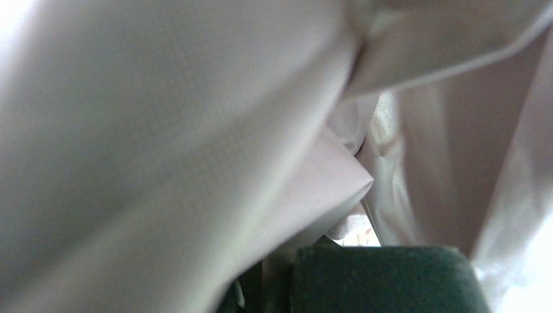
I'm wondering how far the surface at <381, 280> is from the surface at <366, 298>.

0.3 cm

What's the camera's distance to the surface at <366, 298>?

3.0 cm

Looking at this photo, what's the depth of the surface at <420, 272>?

3.2 cm

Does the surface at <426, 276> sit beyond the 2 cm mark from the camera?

yes

